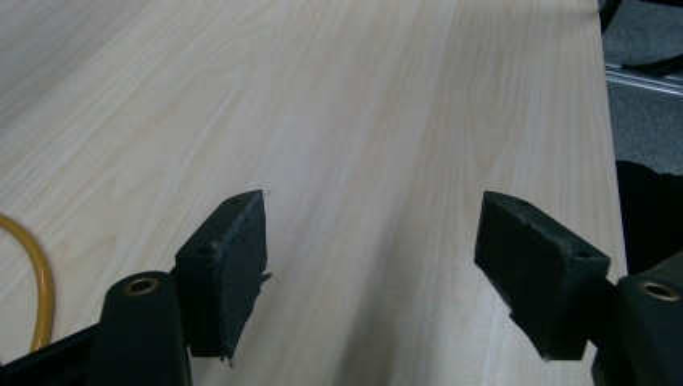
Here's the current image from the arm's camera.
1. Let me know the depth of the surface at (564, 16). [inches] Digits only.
10.5
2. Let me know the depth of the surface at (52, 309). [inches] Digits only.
5.9
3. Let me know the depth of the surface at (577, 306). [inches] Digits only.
2.8
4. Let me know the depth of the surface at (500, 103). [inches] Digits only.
8.6
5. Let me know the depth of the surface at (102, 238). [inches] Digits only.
6.6
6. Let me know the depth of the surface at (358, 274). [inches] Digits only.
6.3
